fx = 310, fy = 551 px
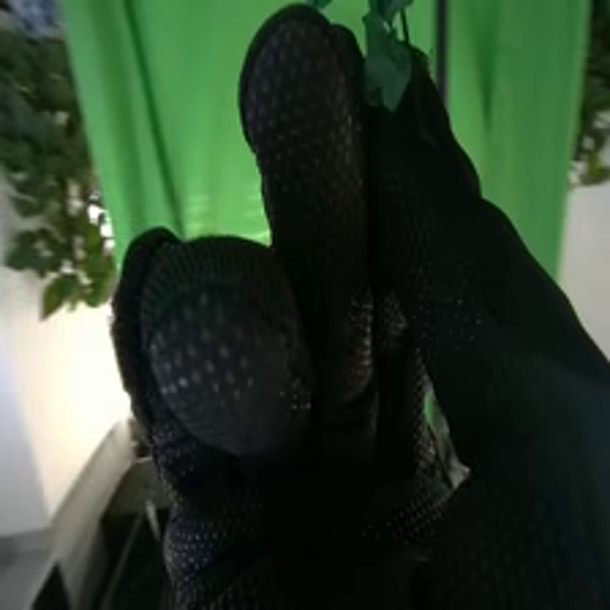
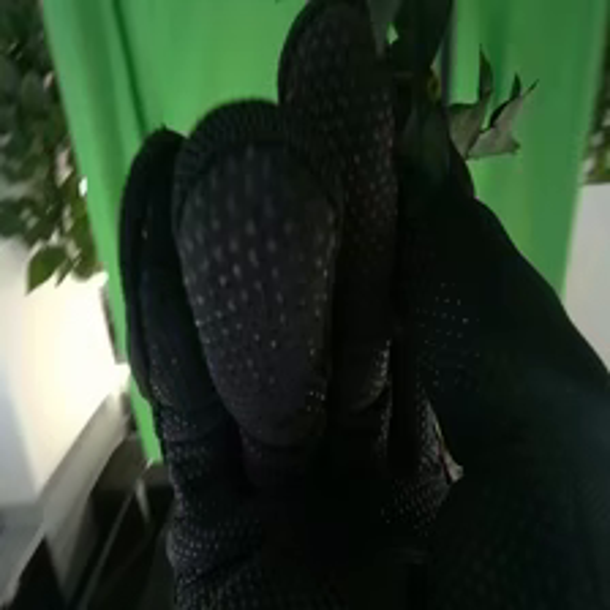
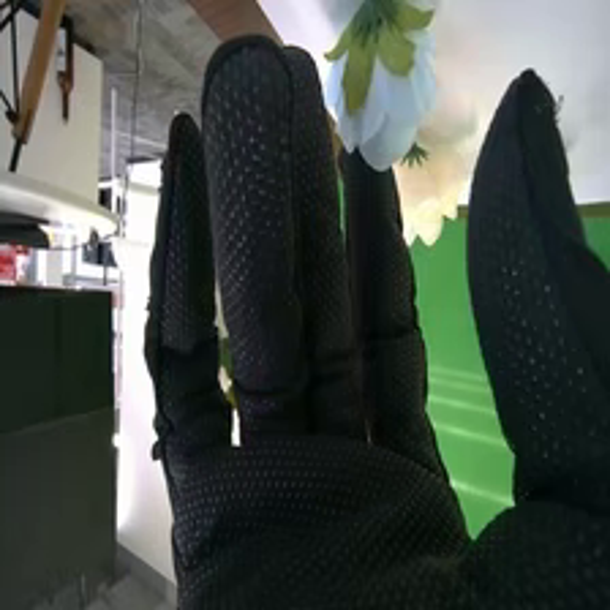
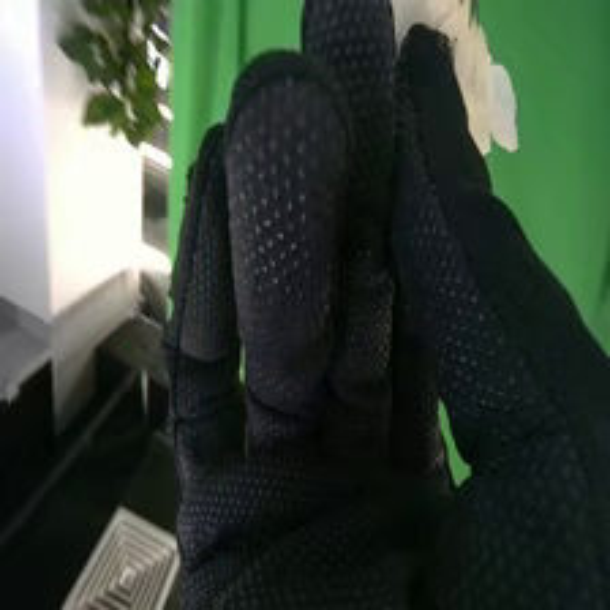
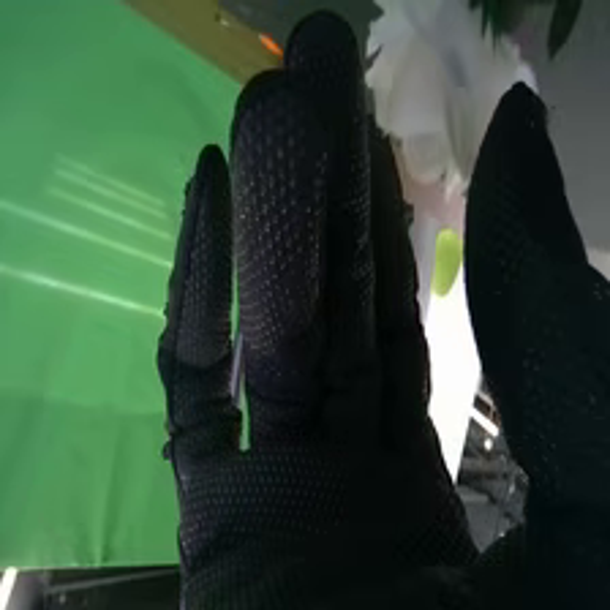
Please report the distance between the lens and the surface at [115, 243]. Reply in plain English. Somewhere near 3.5 ft.
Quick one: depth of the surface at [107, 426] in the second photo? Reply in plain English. 10.5 ft or so.
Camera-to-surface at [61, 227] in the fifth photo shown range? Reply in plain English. Its depth is about 3.2 ft.
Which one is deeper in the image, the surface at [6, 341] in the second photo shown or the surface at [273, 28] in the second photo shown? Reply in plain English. The surface at [6, 341] in the second photo shown is farther.
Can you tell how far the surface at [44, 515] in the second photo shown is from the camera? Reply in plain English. Estimated at 8.2 ft.
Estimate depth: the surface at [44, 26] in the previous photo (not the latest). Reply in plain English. About 6.7 ft from the camera.
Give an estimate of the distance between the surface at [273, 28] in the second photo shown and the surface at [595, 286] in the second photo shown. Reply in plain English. Straight line: 10.3 ft.
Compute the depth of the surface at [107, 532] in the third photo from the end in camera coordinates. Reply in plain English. Depth: 2.4 ft.
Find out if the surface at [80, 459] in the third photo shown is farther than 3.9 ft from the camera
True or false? false
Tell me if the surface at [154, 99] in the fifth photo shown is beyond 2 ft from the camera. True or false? true
